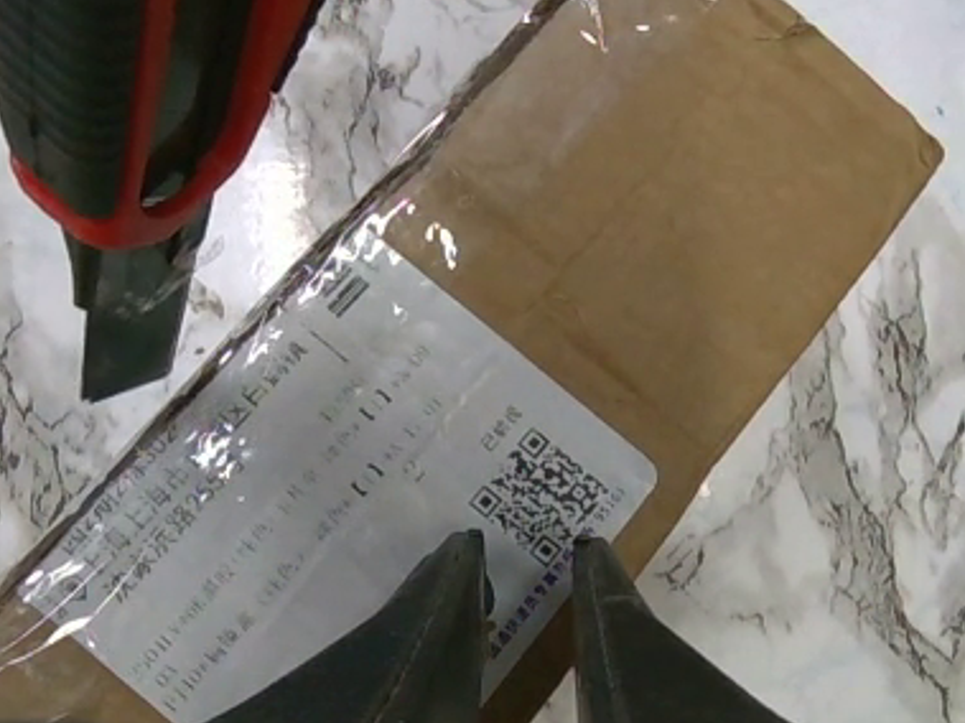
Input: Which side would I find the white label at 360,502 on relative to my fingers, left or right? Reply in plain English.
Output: left
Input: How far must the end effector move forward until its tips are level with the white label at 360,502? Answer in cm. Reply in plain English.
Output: The white label at 360,502 is 0.7 centimetres ahead.
